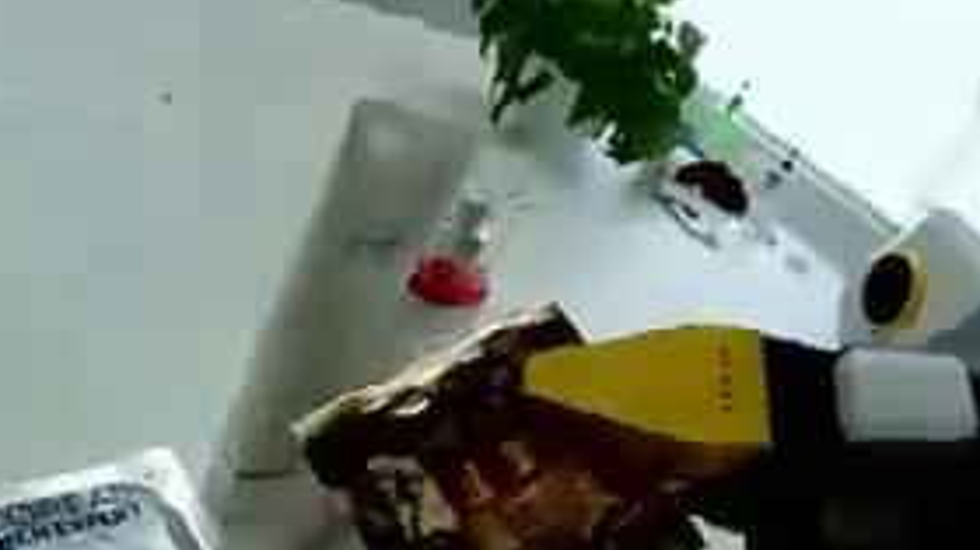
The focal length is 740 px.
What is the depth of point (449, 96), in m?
1.156
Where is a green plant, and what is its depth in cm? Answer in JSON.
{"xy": [600, 36], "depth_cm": 98.4}
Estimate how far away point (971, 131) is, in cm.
202.4
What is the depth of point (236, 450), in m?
0.271
